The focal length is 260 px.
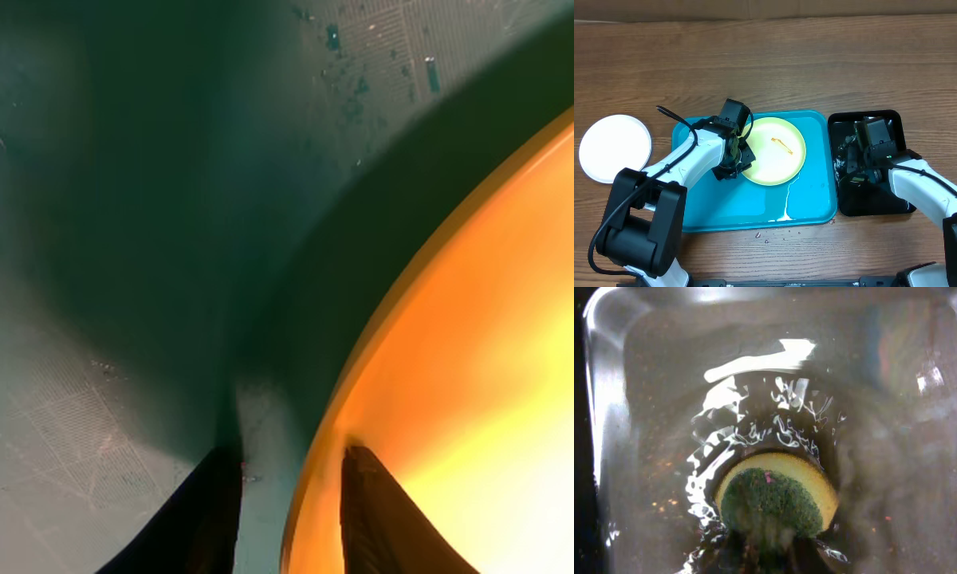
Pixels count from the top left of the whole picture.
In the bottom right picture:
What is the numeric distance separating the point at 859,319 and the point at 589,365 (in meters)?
0.11

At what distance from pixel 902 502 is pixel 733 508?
2.73 inches

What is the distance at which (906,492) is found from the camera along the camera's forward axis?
0.10 metres

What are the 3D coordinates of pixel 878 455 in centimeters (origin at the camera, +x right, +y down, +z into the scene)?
(4.6, 1.0, 10.4)

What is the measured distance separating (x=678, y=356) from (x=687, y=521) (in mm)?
68

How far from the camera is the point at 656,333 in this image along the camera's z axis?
10.8 centimetres

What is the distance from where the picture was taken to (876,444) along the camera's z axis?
10.4 cm

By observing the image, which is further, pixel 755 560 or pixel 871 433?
pixel 871 433

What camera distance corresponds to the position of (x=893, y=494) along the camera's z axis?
10.5 cm

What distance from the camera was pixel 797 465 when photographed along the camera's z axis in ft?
0.31

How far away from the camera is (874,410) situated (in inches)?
4.14

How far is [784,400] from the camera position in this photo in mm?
106

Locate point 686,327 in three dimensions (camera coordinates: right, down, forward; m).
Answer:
(-0.033, -0.043, 0.107)

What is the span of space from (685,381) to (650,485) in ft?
0.15

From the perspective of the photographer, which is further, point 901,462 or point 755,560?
point 901,462

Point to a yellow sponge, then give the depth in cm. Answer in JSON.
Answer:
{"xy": [774, 497], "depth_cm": 8.4}

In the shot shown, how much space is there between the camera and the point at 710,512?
0.10 meters
